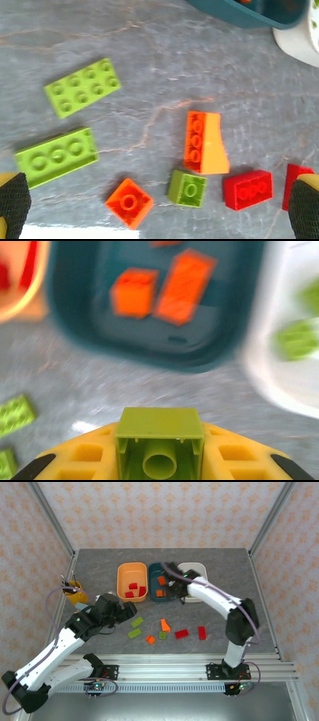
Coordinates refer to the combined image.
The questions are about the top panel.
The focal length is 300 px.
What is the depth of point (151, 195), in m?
0.31
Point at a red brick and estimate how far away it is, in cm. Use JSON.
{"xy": [249, 188], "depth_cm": 35.5}
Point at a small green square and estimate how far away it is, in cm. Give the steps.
Pixel: (187, 188)
Endpoints: (168, 185), (203, 193)
Apparent span = √((203 − 168)² + (193 − 185)²) = 36 px
Actual span ≈ 3.9 cm
Distance from the camera = focal length × actual span ÷ apparent span = 300 × 3.9 ÷ 36 = 32.5 cm
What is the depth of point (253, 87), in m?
0.39
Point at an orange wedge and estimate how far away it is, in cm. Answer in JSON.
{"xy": [205, 142], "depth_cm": 30.8}
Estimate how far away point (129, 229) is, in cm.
29.7
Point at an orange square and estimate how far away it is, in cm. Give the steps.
Pixel: (129, 201)
Endpoints: (115, 190), (144, 216)
Apparent span = √((144 − 115)² + (216 − 190)²) = 39 px
Actual span ≈ 3.7 cm
Distance from the camera = focal length × actual span ÷ apparent span = 300 × 3.7 ÷ 39 = 28.5 cm
